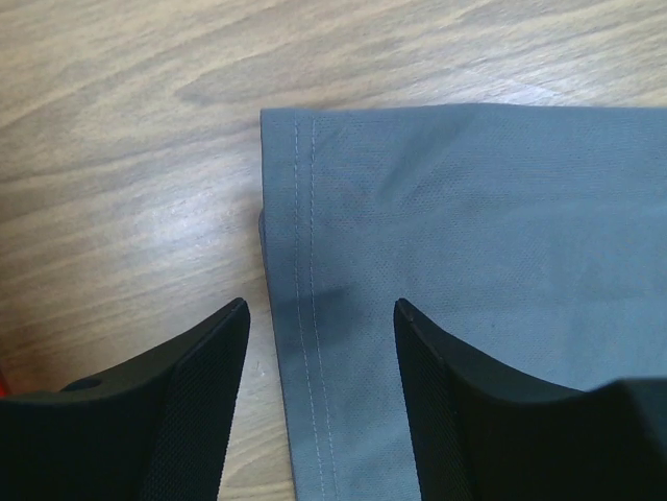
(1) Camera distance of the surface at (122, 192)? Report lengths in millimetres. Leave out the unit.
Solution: 163
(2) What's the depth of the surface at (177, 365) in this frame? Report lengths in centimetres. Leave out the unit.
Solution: 8.5
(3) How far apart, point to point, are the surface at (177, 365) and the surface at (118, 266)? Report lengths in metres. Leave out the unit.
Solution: 0.104
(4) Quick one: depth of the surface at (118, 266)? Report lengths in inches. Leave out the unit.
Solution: 6.7
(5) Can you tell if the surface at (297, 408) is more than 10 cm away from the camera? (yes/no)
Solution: yes
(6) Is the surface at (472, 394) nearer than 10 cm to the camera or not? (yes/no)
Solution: yes
